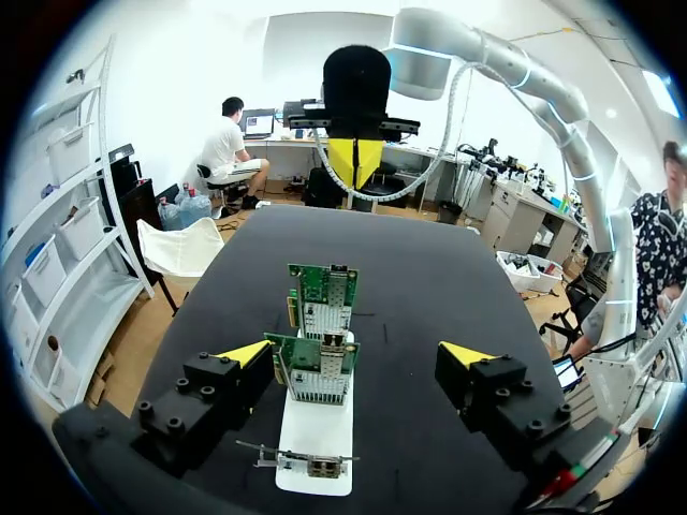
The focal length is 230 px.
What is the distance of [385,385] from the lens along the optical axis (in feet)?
0.86

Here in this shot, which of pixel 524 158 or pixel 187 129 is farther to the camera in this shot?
pixel 524 158

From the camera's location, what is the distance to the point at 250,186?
2158mm

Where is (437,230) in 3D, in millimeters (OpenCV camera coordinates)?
(241, -94, 618)

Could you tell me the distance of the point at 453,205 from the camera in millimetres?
2289

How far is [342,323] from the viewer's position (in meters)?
0.24

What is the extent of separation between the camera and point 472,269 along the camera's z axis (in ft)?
1.59

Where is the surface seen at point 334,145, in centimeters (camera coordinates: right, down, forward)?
(-1.5, -9.1, 15.9)

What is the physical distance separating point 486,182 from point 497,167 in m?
0.39

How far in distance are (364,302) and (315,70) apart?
2.96 m

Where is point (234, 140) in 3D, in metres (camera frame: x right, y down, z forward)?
(-1.096, -1.124, 1.638)

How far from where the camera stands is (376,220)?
2.030 feet

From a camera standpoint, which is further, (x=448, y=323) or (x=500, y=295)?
(x=500, y=295)

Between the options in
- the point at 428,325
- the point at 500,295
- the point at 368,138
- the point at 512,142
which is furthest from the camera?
the point at 512,142

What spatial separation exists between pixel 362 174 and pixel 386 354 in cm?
24.5

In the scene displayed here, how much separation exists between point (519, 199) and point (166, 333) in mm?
2069

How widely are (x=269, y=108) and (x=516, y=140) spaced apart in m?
3.21

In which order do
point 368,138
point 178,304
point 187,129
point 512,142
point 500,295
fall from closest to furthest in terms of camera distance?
point 368,138, point 500,295, point 178,304, point 187,129, point 512,142

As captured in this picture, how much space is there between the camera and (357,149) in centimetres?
16.3

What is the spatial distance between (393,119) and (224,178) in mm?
2069

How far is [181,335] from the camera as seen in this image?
26.3 centimetres

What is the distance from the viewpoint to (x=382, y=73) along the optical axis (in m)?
0.16

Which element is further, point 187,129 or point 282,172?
point 282,172
